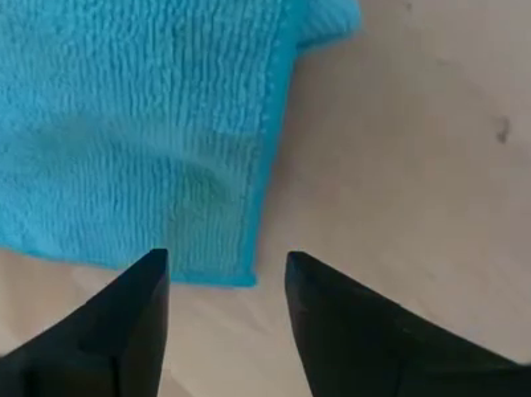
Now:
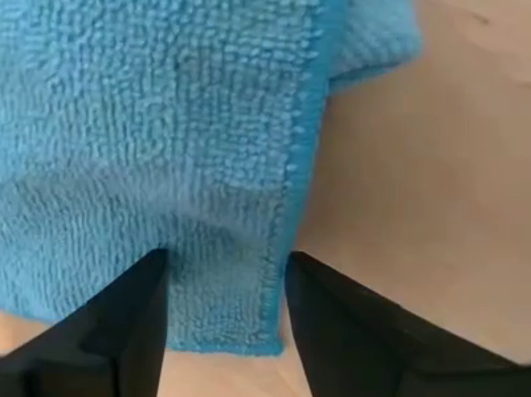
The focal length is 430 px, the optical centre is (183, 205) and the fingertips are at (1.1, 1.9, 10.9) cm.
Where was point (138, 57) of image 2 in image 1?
[142, 25]
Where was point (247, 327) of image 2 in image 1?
[226, 262]
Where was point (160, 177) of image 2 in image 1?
[159, 126]
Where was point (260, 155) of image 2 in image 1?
[240, 107]
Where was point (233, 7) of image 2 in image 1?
out of view
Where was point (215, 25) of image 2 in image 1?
[206, 0]
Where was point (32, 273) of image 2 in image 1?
[40, 213]
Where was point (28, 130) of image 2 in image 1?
[45, 85]
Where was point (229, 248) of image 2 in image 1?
[214, 188]
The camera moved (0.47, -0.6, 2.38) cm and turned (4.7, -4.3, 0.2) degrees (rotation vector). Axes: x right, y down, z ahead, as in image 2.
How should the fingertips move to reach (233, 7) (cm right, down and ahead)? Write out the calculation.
Same point in image 1: out of view, so can't triangulate
Depth ≈ 9.0 cm
Right of the camera = (x − centre x) × depth ÷ focal length = (233 − 183) × 9.0 ÷ 430 = 1.0 cm
Down from the camera = (y − centre y) × depth ÷ focal length = (7 − 205) × 9.0 ÷ 430 = -4.1 cm
Offset = (right, down, depth) − fingertips = (1.0, -4.1, 9.0) − (1.1, 1.9, 10.9) = (-0.1, -6.0, -1.9) cm
Between the fingers? no
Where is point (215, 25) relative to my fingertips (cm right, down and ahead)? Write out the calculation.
Same point in image 1: (206, 0)
Lens distortion: too large to triangulate
Depth ≈ 9.2 cm
Right of the camera = (x − centre x) × depth ÷ focal length = (215 − 183) × 9.2 ÷ 430 = 0.7 cm
Down from the camera = (y − centre y) × depth ÷ focal length = (25 − 205) × 9.2 ÷ 430 = -3.9 cm
Offset = (right, down, depth) − fingertips = (0.7, -3.9, 9.2) − (1.1, 1.9, 10.9) = (-0.4, -5.8, -1.7) cm
Between the fingers? no
